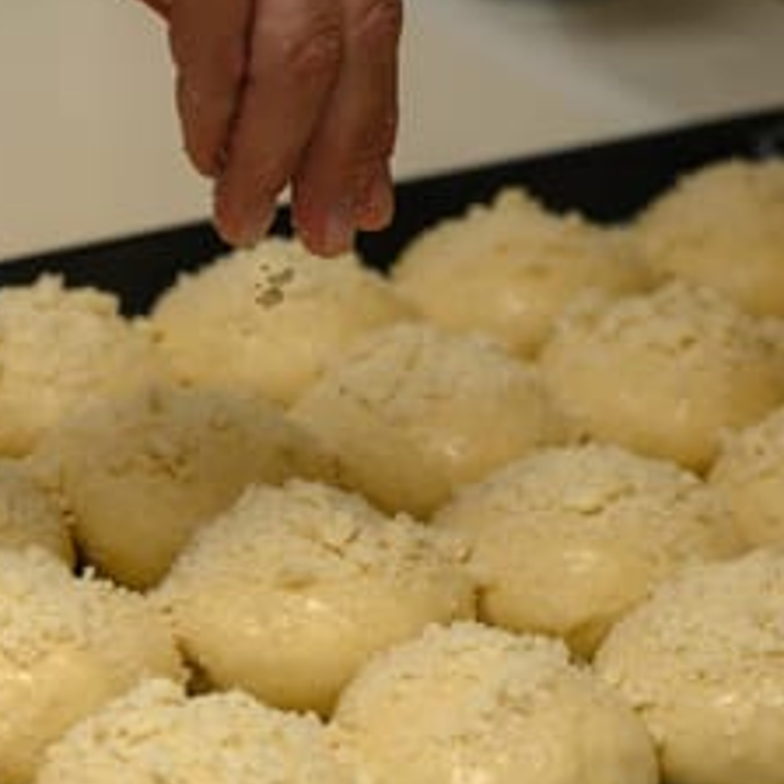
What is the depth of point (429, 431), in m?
1.234
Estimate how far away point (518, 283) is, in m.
1.325
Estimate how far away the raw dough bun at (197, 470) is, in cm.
120.7
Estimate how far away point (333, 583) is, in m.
1.143
